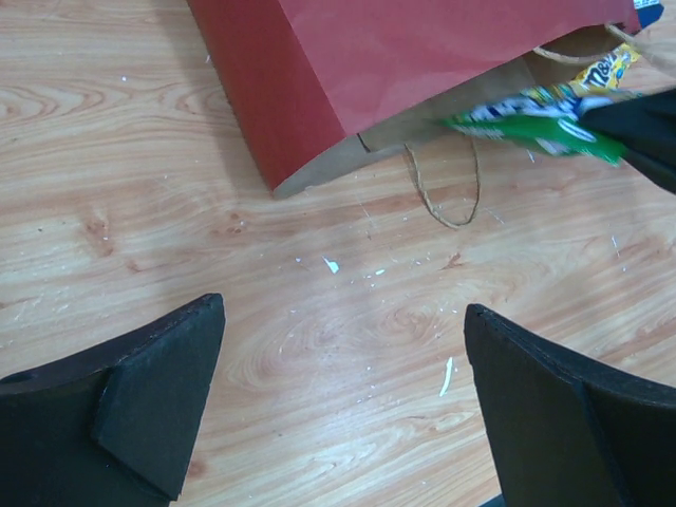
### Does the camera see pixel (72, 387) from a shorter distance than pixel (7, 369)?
yes

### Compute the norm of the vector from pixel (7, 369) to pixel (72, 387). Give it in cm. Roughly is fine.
24

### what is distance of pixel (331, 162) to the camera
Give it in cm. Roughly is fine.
34

